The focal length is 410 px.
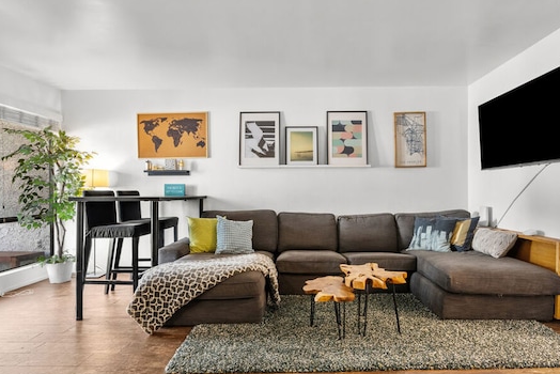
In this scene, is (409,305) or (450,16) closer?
(450,16)

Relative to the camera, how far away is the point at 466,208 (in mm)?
5117

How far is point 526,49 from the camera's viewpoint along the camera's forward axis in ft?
12.6

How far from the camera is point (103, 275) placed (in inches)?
204

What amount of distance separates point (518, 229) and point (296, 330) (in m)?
2.53

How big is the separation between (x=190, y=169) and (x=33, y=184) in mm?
1771

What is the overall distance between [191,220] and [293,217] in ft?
3.93

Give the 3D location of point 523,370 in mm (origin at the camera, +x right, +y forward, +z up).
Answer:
(1470, 2392, -1109)

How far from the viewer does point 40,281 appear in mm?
5089

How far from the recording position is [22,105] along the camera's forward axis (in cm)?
476

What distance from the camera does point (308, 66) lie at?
4.37 metres

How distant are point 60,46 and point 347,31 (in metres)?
2.64

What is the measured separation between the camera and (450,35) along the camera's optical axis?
3531 millimetres

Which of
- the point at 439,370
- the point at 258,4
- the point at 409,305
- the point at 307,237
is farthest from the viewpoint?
the point at 307,237

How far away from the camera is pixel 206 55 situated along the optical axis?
4.02 metres

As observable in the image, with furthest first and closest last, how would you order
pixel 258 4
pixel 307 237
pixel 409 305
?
pixel 307 237 > pixel 409 305 > pixel 258 4

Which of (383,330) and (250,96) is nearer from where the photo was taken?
(383,330)

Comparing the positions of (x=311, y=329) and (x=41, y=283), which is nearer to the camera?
(x=311, y=329)

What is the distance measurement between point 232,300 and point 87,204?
172 centimetres

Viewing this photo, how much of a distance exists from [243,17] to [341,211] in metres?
2.78

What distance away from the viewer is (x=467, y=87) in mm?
5144

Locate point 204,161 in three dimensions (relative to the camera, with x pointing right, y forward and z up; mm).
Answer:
(-967, 5262, 322)

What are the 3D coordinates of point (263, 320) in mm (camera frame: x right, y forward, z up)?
(-134, 3334, -1096)
